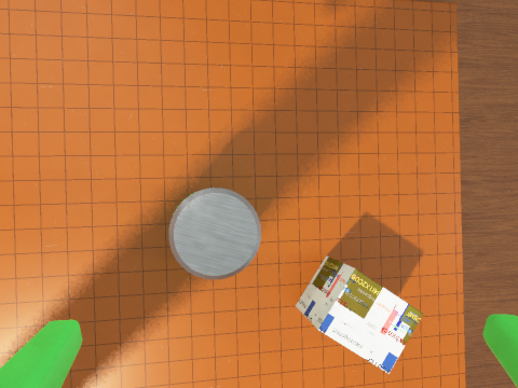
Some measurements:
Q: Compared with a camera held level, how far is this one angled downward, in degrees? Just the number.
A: 80
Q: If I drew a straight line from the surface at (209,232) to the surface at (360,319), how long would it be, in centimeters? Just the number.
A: 16.5
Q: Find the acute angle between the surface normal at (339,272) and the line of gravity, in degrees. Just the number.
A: 90
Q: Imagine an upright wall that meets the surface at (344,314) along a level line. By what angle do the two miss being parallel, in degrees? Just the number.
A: 90
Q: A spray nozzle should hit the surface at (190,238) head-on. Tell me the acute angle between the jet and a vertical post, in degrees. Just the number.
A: 0
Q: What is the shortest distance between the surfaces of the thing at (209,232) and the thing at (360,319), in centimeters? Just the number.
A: 9.0
